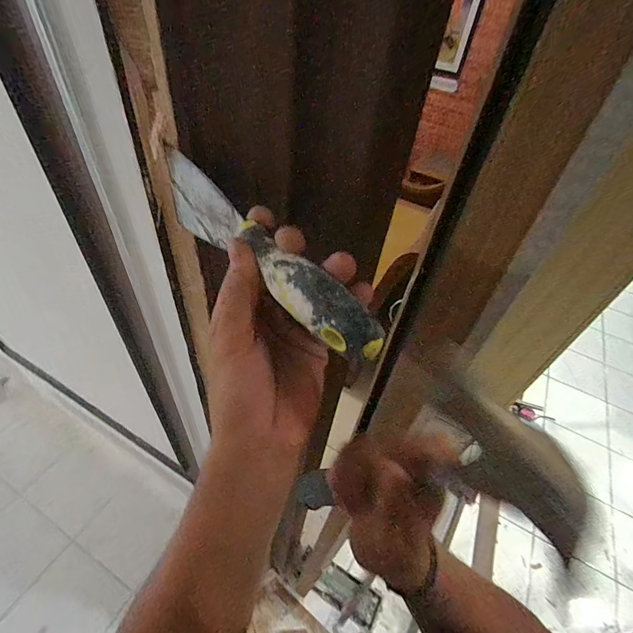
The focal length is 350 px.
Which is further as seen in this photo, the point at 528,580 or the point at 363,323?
the point at 528,580

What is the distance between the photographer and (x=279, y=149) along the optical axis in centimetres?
22.6

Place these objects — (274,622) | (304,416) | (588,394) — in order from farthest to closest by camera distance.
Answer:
(588,394)
(274,622)
(304,416)

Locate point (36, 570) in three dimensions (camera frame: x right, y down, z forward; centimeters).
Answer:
(-99.4, 90.0, 125.0)

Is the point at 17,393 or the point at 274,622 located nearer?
the point at 274,622

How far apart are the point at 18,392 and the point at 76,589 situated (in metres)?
0.89

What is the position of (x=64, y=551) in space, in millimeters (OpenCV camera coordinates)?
(-906, 844, 1266)

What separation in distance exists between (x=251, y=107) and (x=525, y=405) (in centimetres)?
205.6

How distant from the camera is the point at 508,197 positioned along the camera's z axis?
0.17 meters

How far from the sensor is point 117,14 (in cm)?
18.7

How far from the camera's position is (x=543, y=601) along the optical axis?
1.35m

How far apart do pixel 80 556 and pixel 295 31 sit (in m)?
1.73

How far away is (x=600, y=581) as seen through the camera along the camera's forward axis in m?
1.33

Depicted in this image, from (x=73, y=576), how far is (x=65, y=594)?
0.162ft

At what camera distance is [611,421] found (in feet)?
6.29

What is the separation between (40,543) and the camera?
4.343 feet

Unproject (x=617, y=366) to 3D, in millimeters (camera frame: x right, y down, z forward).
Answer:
(1885, 312, 2206)

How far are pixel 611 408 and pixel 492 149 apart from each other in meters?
2.46

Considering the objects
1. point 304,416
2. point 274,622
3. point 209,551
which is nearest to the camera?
point 304,416

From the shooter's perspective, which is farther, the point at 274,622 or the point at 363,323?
the point at 274,622

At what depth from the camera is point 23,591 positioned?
1.20 m

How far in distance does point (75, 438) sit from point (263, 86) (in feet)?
5.77

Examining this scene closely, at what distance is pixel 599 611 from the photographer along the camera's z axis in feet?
4.26
